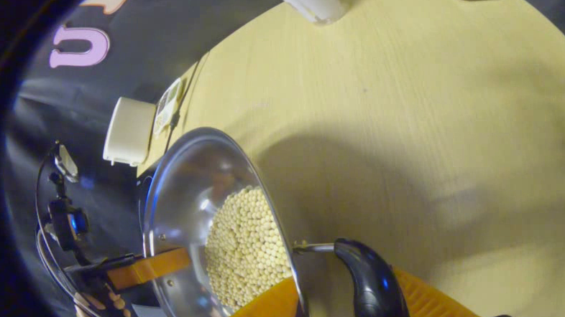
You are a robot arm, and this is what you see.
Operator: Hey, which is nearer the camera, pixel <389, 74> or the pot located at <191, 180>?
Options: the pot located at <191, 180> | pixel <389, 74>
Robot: pixel <389, 74>
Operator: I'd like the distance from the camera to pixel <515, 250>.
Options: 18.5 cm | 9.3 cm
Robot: 9.3 cm
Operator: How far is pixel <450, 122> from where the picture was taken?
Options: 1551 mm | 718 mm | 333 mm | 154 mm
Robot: 154 mm
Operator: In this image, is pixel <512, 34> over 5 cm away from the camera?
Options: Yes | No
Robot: Yes
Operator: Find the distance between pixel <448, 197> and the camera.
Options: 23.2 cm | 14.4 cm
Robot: 14.4 cm
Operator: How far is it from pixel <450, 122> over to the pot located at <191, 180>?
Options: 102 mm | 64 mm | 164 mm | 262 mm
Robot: 262 mm
